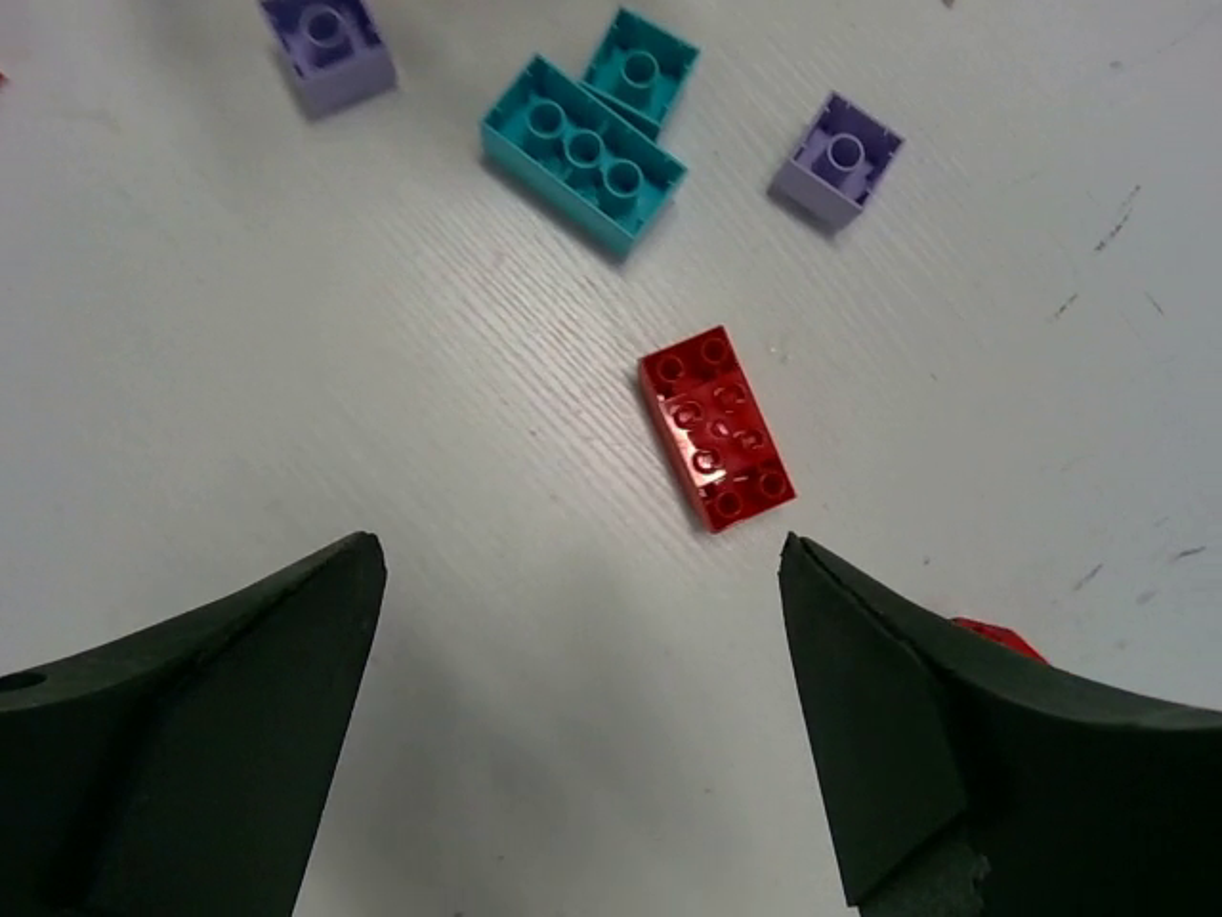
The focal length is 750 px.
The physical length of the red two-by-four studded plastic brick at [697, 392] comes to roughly 0.062 metres.
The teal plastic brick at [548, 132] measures 0.036 metres across.
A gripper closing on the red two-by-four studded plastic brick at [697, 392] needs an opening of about 0.033 metres.
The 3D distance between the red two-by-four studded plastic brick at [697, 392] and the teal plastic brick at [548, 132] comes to 0.104 metres.
